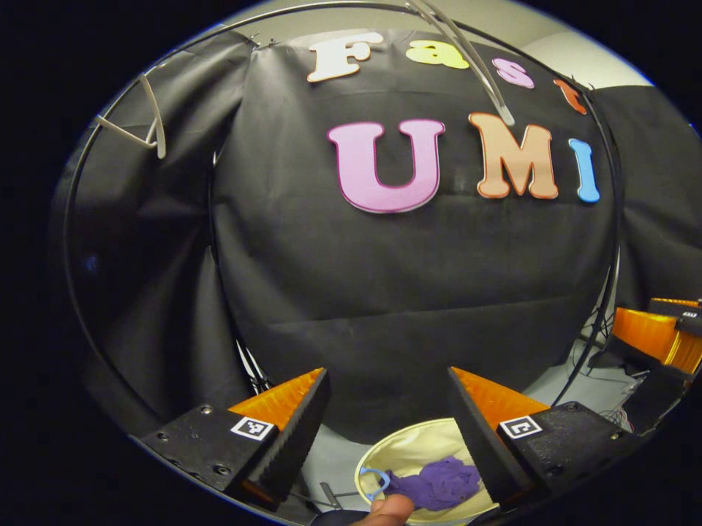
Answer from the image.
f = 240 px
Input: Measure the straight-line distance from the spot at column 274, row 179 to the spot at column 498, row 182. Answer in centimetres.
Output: Taking depth into account, the spot at column 274, row 179 and the spot at column 498, row 182 are 55.9 cm apart.
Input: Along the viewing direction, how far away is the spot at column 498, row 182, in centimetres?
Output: From the viewpoint of this photo, the spot at column 498, row 182 is 47.7 cm away.
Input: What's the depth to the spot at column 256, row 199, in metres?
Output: The spot at column 256, row 199 has a depth from the camera of 0.514 m.
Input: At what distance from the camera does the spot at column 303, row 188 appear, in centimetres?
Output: In this image, the depth of the spot at column 303, row 188 is roughly 51.6 cm.
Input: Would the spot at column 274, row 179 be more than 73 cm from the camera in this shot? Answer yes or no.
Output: no
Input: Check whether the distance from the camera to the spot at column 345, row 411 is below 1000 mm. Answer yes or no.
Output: yes
